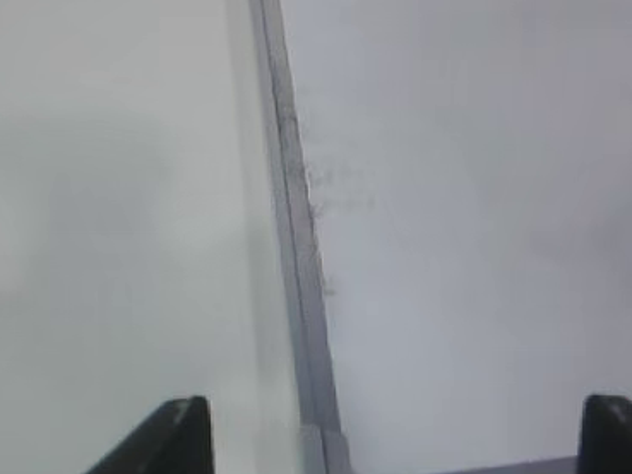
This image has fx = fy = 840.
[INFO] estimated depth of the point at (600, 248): 422 millimetres
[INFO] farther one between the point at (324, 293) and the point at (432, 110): the point at (432, 110)
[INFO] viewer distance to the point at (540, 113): 470 millimetres
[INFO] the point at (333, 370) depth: 388 millimetres
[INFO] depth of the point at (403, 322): 401 millimetres
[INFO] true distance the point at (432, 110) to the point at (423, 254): 95 millimetres
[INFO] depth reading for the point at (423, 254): 422 millimetres
